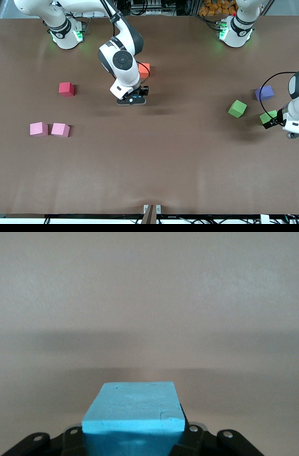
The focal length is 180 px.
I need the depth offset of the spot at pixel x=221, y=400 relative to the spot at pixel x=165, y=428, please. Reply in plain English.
Taking the spot at pixel x=165, y=428 as the reference, the spot at pixel x=221, y=400 is farther away by 159 millimeters.
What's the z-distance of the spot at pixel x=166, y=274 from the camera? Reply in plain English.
From the look of it, the spot at pixel x=166, y=274 is 239 millimeters from the camera.
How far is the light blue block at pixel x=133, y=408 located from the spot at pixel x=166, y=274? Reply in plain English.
The real-world distance between the light blue block at pixel x=133, y=408 and the spot at pixel x=166, y=274 is approximately 184 millimeters.
